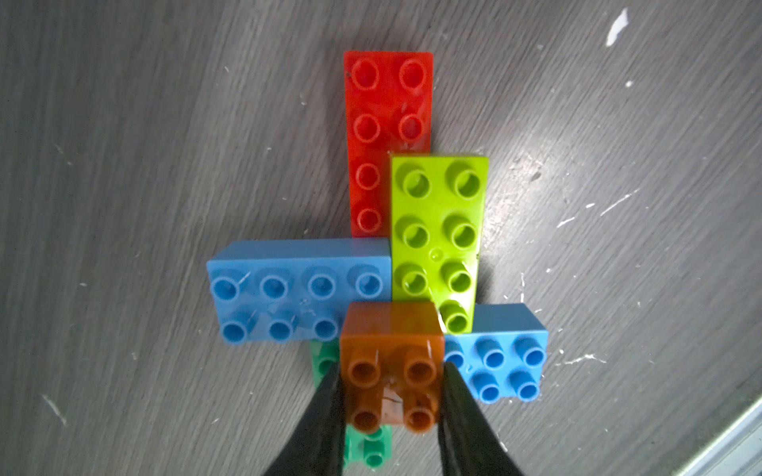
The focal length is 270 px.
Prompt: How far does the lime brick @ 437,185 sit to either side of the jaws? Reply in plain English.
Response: The lateral move that lines the hand up with the lime brick @ 437,185 is 0.6 inches to the right.

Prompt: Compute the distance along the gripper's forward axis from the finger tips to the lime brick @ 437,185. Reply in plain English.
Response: The fingertips would draw even with the lime brick @ 437,185 after a forward move of 0.7 inches.

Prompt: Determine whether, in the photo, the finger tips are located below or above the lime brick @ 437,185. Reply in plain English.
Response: The finger tips appear below the lime brick @ 437,185 in the photo.

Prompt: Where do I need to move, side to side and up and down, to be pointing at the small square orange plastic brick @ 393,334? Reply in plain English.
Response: To line the gripper up with the small square orange plastic brick @ 393,334, it should move 0.1 inches to the right and 1.1 inches up.

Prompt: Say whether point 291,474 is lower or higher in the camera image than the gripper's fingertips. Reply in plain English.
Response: In the camera image, point 291,474 appears lower than the gripper's fingertips.

